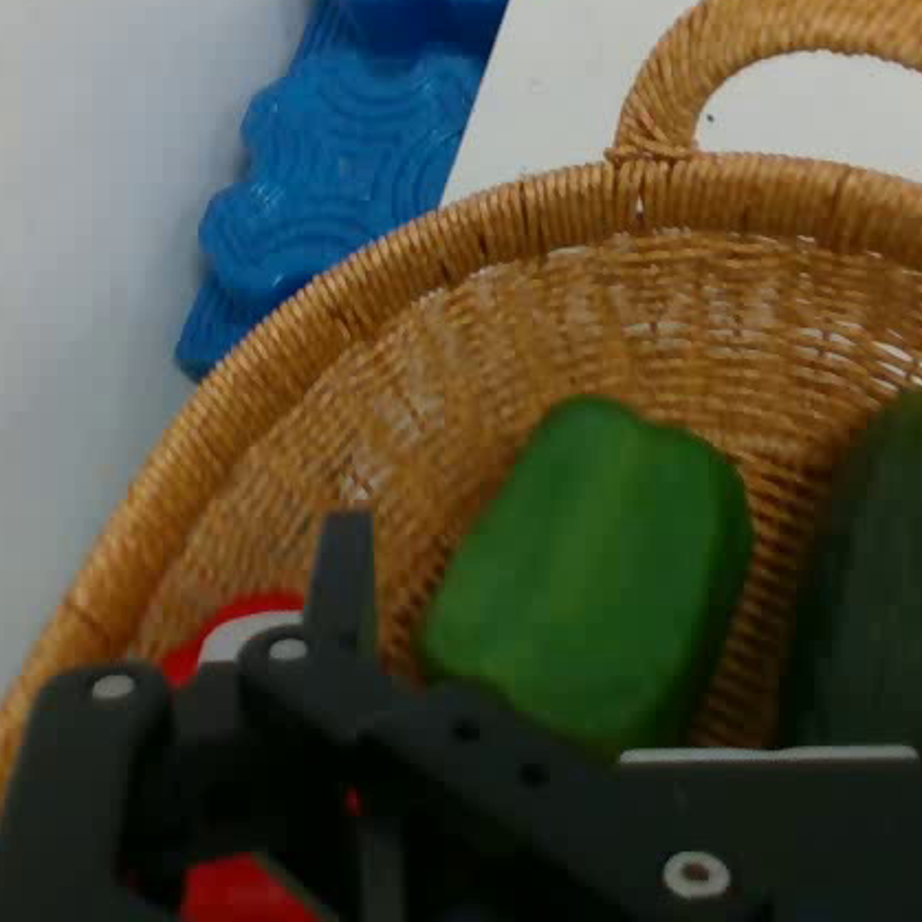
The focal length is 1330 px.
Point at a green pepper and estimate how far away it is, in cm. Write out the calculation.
Location: (595, 573)
Edges: (481, 516), (724, 629)
Apparent size = √((724 − 481)² + (629 − 516)²) = 268 px
Real size ≈ 5.7 cm
Depth = focal length × real size / apparent size = 1330 × 5.7 / 268 = 28.3 cm
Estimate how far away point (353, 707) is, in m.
0.126
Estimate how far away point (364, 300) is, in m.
0.319
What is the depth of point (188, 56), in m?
0.520
